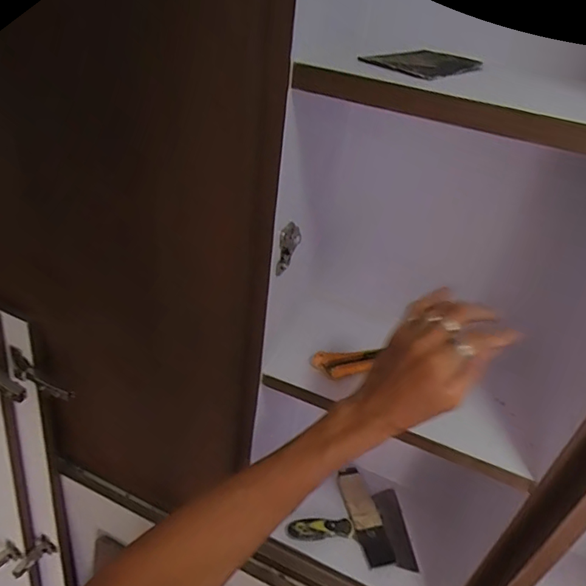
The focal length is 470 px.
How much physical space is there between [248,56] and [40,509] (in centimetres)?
92.3

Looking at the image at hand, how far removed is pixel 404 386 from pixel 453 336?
0.196 ft

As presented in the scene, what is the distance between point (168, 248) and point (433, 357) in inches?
13.35

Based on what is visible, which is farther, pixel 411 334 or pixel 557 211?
pixel 557 211

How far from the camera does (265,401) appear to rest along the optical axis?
621mm

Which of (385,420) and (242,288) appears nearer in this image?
(385,420)

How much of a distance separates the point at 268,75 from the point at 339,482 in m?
0.716

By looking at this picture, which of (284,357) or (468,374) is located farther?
(284,357)

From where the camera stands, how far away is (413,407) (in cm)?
40.2

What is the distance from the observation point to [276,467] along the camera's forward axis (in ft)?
1.302

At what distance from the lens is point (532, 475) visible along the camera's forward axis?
50.2cm

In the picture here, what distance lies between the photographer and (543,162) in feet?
1.792

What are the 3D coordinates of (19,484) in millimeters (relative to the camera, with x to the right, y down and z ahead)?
(-516, 361, 877)

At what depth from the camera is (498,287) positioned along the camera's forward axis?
624 mm

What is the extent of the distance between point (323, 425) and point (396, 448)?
52.8 cm

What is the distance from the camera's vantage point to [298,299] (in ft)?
2.142

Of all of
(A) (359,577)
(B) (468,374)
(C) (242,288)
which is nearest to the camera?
(B) (468,374)

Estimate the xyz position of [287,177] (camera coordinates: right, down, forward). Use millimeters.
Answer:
(-6, -111, 449)

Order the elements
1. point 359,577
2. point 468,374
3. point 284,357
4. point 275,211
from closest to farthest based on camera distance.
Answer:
point 468,374 < point 275,211 < point 284,357 < point 359,577

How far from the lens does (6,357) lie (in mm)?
729

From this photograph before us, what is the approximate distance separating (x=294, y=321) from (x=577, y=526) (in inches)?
15.39

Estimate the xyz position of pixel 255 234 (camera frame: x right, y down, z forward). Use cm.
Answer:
(-3.7, -5.7, 45.4)

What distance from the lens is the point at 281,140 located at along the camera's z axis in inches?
16.08
